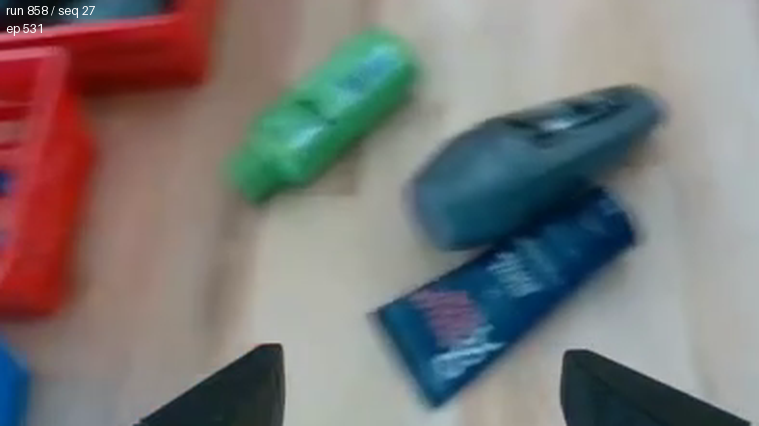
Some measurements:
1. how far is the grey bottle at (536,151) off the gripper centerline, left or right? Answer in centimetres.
5.2 cm to the right
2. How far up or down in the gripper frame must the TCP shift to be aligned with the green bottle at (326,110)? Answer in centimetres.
2.5 cm up
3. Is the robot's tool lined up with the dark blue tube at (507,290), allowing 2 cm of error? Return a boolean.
False
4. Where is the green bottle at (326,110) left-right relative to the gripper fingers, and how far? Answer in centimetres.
2.8 cm to the left
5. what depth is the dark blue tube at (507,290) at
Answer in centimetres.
~23.7 cm
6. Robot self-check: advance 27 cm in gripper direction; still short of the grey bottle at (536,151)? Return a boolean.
False
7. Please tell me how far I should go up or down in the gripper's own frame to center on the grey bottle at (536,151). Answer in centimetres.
1.6 cm up
